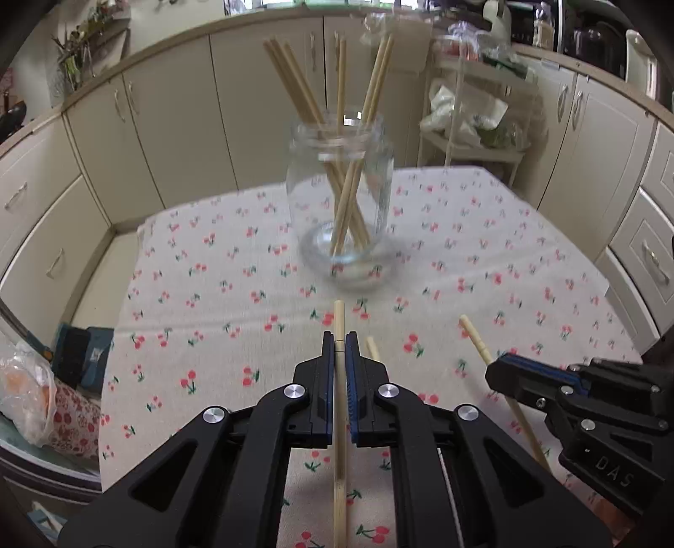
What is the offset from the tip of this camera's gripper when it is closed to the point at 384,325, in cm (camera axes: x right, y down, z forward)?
(3.6, 0.2, 5.3)

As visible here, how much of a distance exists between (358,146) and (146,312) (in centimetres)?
21.9

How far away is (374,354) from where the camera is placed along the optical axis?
6.50 inches

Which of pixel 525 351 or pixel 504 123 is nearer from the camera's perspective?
pixel 525 351

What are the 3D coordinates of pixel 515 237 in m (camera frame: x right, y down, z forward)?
(0.209, -0.042, 0.247)

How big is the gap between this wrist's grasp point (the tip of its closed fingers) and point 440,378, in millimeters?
81

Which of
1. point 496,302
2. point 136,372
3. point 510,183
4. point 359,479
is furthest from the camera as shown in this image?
point 510,183

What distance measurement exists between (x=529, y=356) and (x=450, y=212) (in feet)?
0.605

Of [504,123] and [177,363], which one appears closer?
[177,363]

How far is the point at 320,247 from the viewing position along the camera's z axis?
0.679 ft

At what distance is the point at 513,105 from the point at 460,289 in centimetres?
90.1

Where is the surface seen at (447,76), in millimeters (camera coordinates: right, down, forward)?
(348, -613, 577)

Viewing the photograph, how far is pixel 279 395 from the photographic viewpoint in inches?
2.97

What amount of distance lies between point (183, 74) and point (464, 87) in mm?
916

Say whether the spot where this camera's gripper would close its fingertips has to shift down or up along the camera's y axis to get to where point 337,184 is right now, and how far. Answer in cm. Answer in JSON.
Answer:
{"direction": "up", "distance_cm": 9.4}

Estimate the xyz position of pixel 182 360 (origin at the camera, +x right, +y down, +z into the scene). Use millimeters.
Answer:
(-112, 64, 160)

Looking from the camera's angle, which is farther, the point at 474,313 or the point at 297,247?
the point at 297,247

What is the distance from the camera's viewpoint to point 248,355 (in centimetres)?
16.6

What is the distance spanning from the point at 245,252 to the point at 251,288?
4.5 cm

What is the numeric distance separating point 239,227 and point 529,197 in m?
1.053

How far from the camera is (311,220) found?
0.184 metres

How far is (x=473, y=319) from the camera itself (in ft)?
0.595

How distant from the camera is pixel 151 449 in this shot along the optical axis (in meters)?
0.110

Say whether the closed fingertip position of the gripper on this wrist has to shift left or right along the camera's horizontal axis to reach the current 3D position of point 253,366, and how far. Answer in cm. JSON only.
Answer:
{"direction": "left", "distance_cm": 5.5}

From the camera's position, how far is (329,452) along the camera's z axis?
125 millimetres

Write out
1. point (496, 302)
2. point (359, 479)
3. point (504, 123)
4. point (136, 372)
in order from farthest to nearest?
point (504, 123) > point (496, 302) > point (136, 372) > point (359, 479)

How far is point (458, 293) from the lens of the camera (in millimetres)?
199
